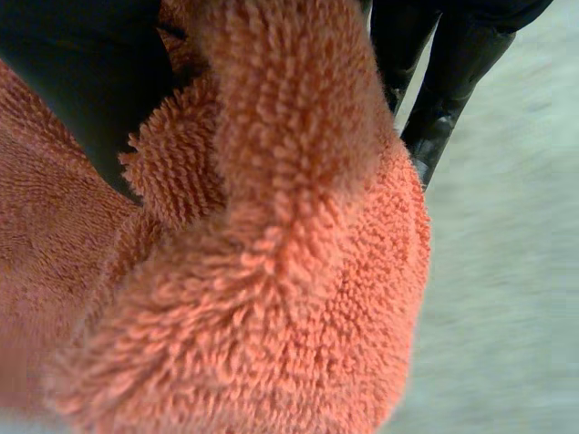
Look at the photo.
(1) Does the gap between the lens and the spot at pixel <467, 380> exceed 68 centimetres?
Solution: No.
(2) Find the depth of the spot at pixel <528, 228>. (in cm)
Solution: About 47.0 centimetres.
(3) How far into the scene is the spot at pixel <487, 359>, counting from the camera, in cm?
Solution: About 44.9 centimetres.
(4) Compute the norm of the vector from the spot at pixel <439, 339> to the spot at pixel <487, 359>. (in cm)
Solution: About 6.0 centimetres.
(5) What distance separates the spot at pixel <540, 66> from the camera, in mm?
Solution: About 509 millimetres.
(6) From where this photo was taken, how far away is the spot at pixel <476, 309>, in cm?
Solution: About 46.3 centimetres.
